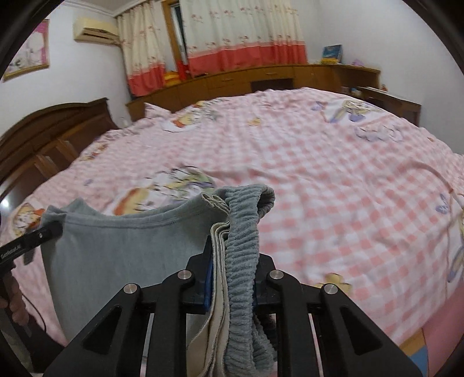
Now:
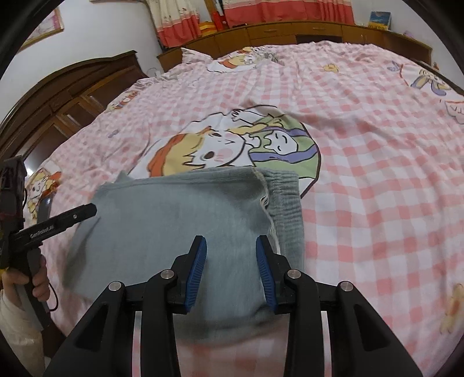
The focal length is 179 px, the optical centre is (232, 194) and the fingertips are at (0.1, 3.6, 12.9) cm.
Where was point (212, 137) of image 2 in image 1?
[153, 191]
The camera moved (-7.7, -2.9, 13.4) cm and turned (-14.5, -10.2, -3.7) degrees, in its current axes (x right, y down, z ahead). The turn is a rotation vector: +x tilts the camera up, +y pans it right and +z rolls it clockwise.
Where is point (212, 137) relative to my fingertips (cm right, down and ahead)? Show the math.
Match in image 1: (153, 191)
Lens distortion: too large to triangulate
Estimated depth ≈ 26.0 cm
Right of the camera ≈ -3.0 cm
Down from the camera ≈ -8.7 cm
From the fingertips = (right, down, depth) - fingertips = (-3.0, -8.7, 26.0) - (0.1, 3.6, 12.9) = (-3.1, -12.3, 13.1) cm
Between the fingers? no
